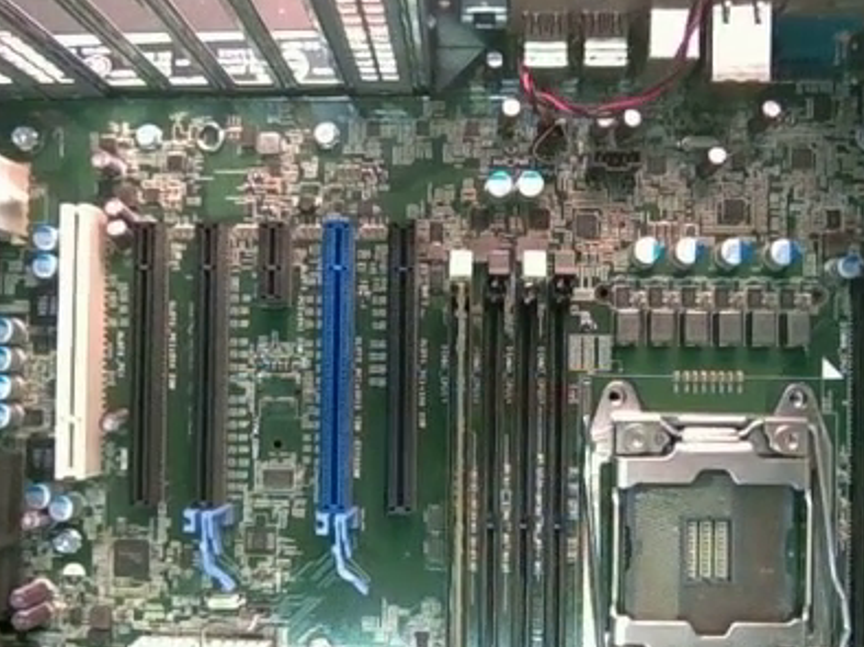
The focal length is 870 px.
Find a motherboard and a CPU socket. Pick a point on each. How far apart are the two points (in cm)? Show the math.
Motherboard: at (617, 406), depth ≈ 27.4 cm
CPU socket: at (713, 586), depth ≈ 26.9 cm
Gap across the image ≈ 6.3 cm
Depth gap = 27.4 - 26.9 = 0.5 cm
Distance = sqrt(gap across the image^2 + depth gap^2) = sqrt(6.3^2 + 0.5^2) = 6.3 cm
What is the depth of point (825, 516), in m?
0.264
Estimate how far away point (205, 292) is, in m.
0.274
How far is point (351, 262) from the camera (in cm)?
27.6
